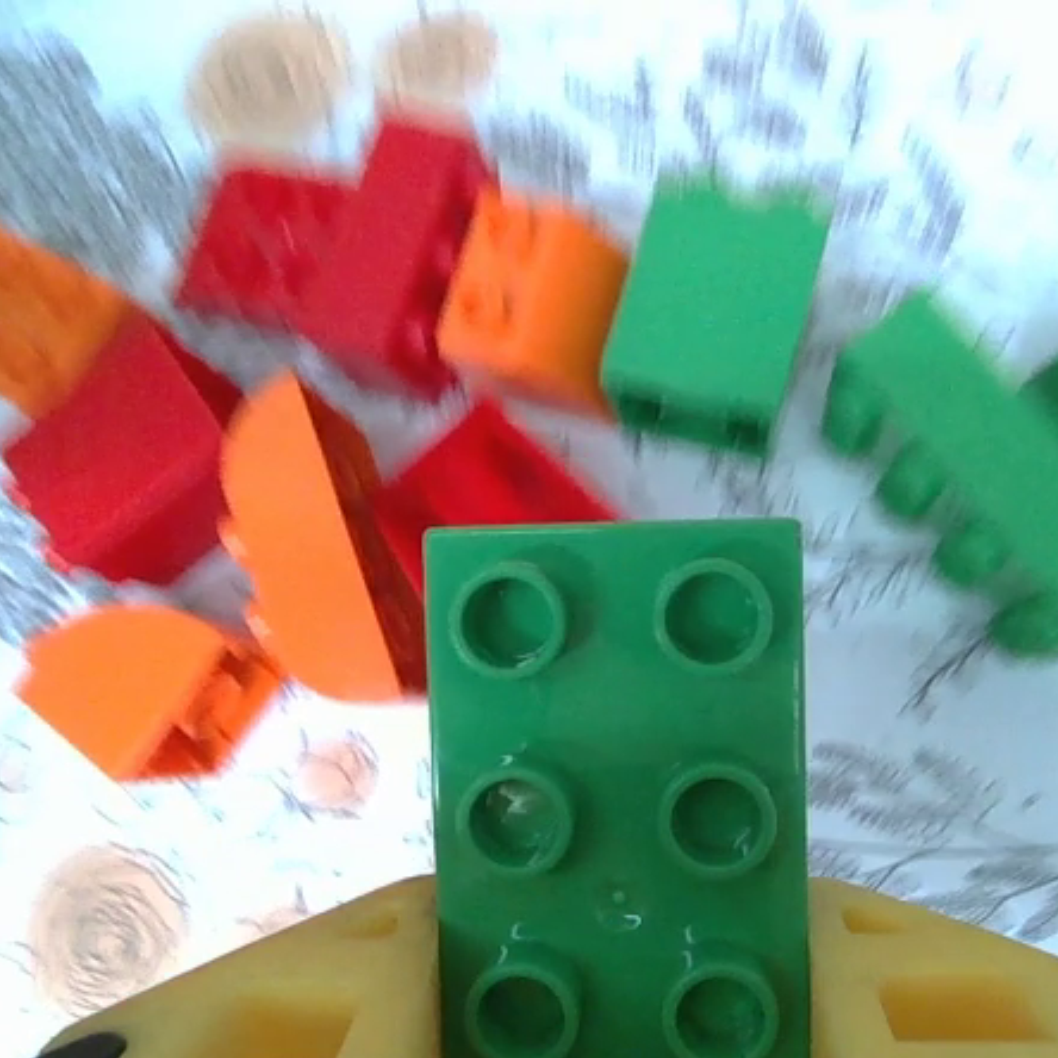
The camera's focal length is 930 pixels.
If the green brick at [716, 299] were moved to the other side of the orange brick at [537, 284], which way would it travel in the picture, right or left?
left

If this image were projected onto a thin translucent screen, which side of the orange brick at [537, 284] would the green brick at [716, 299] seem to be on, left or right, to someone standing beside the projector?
right

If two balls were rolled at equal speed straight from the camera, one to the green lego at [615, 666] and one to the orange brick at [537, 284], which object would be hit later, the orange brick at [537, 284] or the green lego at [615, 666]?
the orange brick

